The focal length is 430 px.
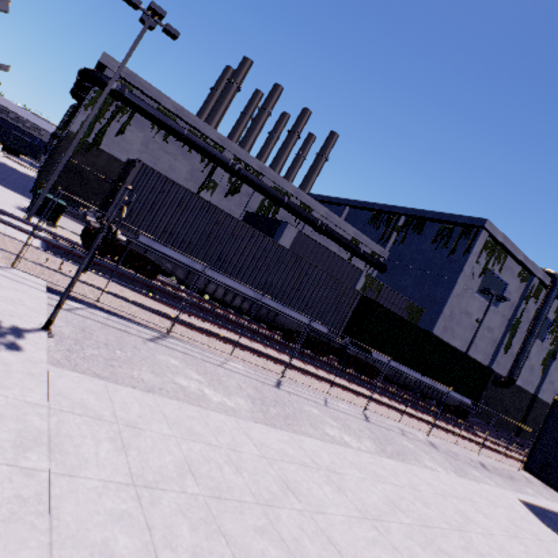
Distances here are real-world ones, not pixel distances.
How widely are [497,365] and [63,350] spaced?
4267cm

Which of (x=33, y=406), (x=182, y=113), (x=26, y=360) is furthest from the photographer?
(x=182, y=113)

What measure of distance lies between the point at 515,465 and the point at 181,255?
67.9 ft

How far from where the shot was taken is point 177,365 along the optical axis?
34.4 ft

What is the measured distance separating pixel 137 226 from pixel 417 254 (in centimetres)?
3167

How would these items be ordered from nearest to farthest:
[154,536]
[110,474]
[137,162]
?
[154,536], [110,474], [137,162]

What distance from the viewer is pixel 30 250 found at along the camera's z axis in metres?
12.6

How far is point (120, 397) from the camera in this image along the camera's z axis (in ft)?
22.1

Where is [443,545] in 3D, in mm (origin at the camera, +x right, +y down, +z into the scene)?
(2830, 4501, 7668)

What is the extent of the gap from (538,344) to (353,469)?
44947 mm

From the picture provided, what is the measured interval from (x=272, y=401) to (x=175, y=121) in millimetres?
27262

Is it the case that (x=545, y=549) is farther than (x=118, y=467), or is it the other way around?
(x=545, y=549)

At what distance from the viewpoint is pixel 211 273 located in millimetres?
18088

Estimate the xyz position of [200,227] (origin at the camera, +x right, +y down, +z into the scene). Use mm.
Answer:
(-3111, -2139, 17531)

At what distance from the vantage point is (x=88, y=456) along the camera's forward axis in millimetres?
4963

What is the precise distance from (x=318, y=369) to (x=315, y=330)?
8.10ft

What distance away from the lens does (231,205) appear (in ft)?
119

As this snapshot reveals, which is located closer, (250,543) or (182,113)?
(250,543)

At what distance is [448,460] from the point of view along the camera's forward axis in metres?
16.9

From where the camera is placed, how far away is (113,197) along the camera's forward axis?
16643 millimetres

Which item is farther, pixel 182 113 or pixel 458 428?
pixel 182 113

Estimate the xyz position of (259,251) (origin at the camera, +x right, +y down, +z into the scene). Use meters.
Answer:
(-0.78, -1.26, 19.02)

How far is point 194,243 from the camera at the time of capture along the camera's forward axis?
17629 mm
